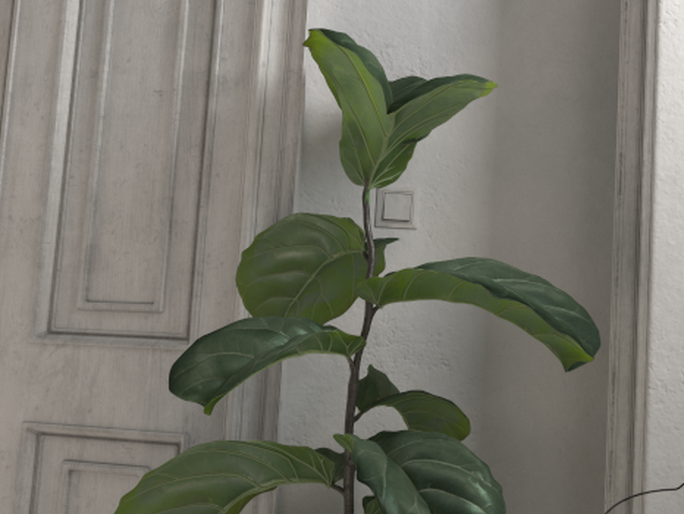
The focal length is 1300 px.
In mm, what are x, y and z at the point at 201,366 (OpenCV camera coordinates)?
(-204, 160, 1982)

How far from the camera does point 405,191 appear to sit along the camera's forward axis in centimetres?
250

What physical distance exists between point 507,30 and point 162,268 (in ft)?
2.69

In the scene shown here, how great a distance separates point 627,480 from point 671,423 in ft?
0.45

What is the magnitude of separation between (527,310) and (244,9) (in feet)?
3.06

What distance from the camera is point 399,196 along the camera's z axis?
2.50 meters

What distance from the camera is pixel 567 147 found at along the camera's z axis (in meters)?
2.50

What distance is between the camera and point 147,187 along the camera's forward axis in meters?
2.65

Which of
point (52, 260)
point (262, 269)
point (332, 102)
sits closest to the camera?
point (262, 269)

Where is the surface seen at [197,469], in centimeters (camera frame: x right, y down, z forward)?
(-23, 35, 221)

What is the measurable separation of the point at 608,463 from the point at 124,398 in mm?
959

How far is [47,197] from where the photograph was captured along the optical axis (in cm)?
272

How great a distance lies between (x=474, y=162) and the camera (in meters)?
2.50

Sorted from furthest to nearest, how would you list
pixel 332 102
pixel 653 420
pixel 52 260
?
pixel 52 260, pixel 332 102, pixel 653 420

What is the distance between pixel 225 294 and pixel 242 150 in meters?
0.28

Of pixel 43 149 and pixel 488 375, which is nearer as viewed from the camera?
pixel 488 375

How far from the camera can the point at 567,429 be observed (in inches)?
96.9

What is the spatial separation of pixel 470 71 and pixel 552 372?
60 cm

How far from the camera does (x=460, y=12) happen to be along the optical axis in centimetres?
252

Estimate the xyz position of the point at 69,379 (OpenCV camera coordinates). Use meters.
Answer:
(-0.53, 0.24, 2.66)

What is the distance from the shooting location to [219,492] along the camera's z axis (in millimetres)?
2235

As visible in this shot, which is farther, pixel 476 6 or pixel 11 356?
pixel 11 356
